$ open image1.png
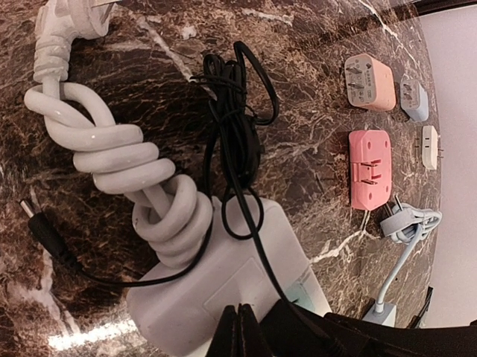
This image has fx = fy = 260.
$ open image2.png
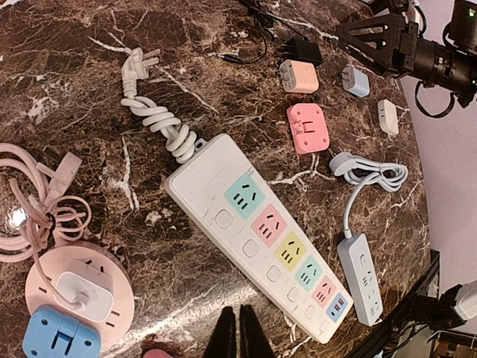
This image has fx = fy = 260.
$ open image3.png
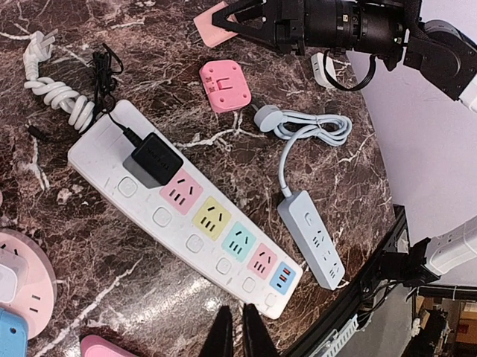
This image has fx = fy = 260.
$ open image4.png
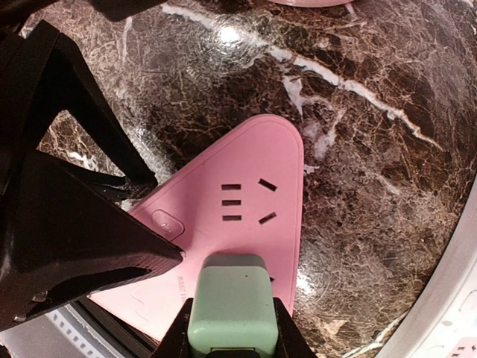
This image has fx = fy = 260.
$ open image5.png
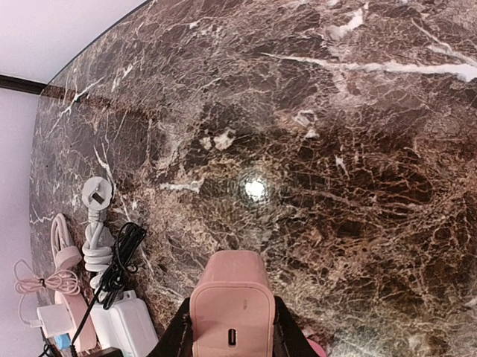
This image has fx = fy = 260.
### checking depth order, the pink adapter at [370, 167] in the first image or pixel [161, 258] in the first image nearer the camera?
pixel [161, 258] in the first image

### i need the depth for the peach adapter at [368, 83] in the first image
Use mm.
about 167 millimeters

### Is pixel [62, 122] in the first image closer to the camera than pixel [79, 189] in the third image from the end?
yes

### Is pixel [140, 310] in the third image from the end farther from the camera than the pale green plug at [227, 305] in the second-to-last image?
yes

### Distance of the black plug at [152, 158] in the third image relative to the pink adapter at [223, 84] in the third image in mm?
about 161 millimeters

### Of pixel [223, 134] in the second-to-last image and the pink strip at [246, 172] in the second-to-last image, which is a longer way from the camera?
pixel [223, 134] in the second-to-last image

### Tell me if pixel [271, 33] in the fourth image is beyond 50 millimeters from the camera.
yes

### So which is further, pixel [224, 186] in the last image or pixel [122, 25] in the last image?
pixel [122, 25] in the last image

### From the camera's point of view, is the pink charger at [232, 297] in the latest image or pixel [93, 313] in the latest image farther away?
pixel [93, 313] in the latest image

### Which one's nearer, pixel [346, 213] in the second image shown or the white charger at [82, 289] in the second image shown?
the white charger at [82, 289] in the second image shown

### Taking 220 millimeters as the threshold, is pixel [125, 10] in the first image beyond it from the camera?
no

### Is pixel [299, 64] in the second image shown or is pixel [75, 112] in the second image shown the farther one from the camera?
pixel [299, 64] in the second image shown

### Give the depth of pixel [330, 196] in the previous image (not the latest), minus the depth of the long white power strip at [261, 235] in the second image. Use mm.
-130 millimeters

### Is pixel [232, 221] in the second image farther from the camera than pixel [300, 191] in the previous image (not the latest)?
yes

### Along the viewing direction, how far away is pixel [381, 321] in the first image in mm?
about 215 millimeters

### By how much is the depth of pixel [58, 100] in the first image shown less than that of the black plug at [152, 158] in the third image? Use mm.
112 millimeters

